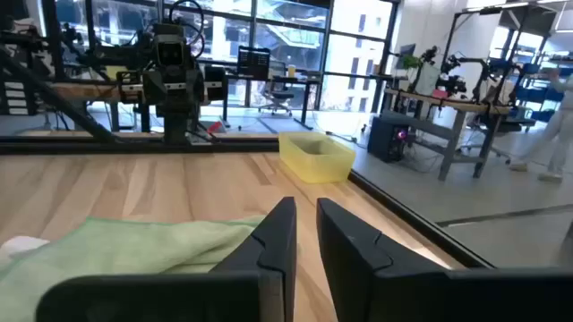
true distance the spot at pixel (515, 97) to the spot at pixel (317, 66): 2.89 meters
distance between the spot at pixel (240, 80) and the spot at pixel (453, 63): 2.96 meters
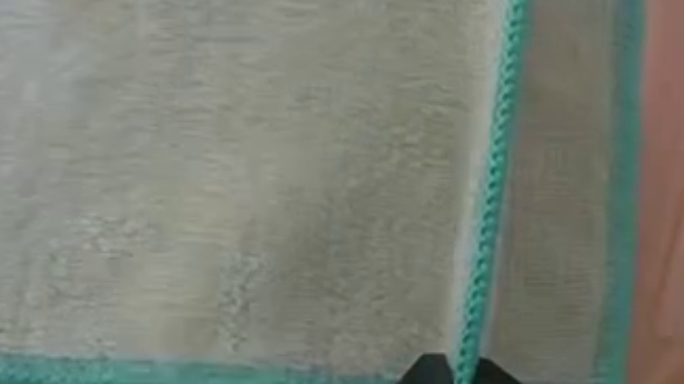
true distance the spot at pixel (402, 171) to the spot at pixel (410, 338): 0.03 meters
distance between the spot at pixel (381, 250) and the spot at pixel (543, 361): 0.04 meters
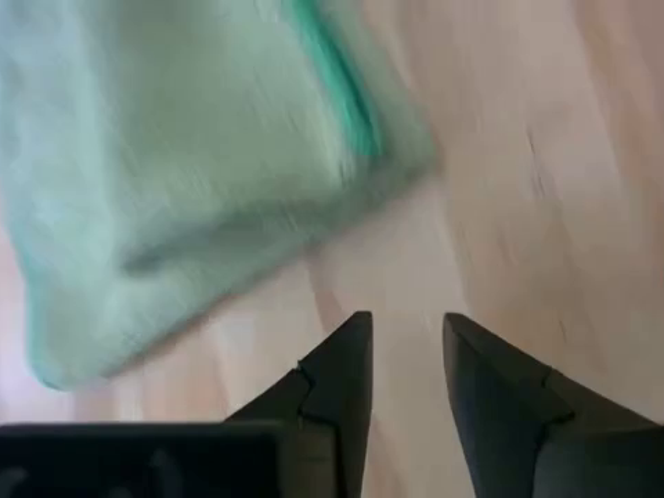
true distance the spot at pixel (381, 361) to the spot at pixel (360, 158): 0.06 meters
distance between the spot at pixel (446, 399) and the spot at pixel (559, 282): 0.05 meters
